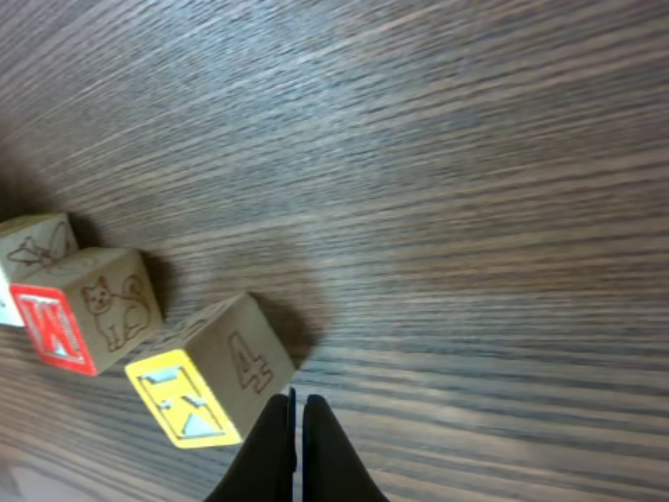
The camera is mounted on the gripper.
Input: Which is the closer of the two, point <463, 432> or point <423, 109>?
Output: point <423, 109>
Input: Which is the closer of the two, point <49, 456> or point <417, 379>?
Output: point <417, 379>
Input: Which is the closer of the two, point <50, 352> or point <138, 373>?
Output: point <138, 373>
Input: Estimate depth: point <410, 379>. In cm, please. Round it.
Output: approximately 12 cm
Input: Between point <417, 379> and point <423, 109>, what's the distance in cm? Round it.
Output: approximately 7 cm
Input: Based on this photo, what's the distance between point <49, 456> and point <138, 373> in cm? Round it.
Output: approximately 21 cm
